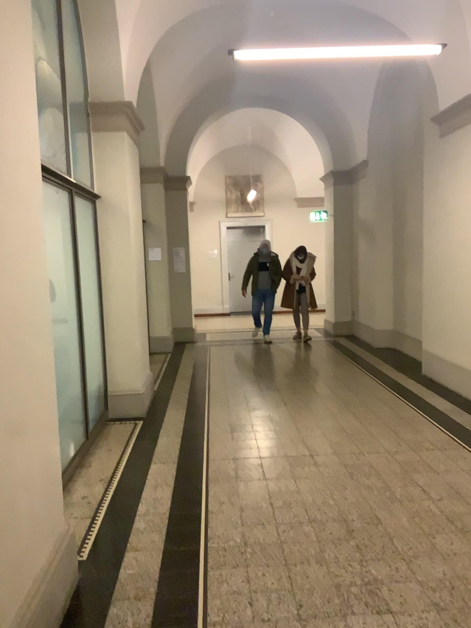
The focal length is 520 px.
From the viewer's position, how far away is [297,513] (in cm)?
317

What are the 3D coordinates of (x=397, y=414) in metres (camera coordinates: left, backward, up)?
(-1.51, -4.86, -1.00)

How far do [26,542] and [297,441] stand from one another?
105 inches

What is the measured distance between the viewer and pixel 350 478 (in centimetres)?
361

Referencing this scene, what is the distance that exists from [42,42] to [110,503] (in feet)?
10.3

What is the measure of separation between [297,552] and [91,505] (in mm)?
1364

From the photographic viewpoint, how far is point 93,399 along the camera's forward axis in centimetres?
486

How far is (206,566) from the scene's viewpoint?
2.66m

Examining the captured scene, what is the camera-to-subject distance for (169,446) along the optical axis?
4297mm

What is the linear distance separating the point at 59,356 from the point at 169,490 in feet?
4.15

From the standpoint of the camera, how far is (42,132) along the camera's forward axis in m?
3.78

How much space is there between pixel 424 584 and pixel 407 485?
1.05 meters

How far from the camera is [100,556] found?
2754mm

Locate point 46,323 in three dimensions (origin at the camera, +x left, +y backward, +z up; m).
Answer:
(0.77, -2.14, -0.07)

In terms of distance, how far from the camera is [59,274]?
3797 millimetres

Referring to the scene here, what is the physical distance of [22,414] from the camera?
6.59 feet

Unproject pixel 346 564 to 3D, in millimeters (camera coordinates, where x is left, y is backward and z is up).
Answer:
(-561, -2635, -1295)
